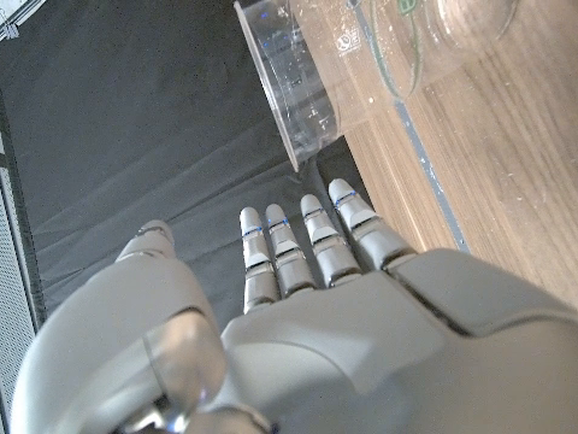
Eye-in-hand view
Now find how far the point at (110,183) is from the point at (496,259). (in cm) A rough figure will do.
Roughly 74 centimetres
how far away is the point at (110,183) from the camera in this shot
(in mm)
Roughly 627 millimetres
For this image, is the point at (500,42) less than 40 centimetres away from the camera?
Yes
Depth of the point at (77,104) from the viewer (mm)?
Roughly 672 millimetres
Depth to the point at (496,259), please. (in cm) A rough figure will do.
Roughly 24 centimetres
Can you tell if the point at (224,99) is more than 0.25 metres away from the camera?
Yes
